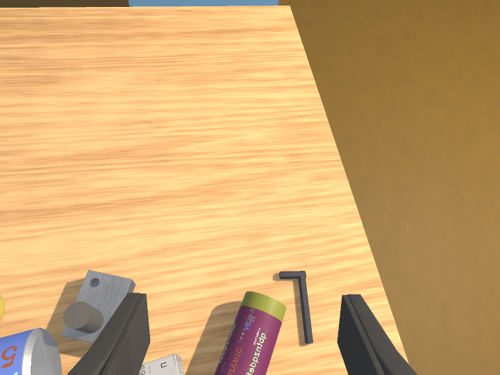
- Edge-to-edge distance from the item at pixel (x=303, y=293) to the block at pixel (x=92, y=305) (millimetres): 156
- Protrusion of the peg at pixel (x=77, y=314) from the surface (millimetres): 41
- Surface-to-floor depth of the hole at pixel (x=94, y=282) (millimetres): 12
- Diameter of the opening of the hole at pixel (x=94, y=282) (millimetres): 9
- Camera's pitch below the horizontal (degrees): 62
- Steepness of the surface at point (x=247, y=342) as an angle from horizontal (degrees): 13
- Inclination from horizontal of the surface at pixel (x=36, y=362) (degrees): 90
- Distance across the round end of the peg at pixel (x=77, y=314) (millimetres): 22
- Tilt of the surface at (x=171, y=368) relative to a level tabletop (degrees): 0
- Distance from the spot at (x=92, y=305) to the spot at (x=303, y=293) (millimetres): 216
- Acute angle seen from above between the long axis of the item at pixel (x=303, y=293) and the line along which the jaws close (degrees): 87
